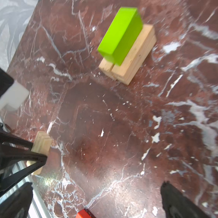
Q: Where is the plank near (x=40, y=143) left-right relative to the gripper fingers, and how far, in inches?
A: 3.3 to the left
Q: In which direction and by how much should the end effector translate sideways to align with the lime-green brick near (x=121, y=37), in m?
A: 0.036 to the right
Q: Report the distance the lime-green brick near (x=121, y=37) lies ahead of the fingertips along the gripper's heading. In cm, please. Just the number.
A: 12.7
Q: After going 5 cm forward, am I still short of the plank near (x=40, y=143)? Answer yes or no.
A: yes
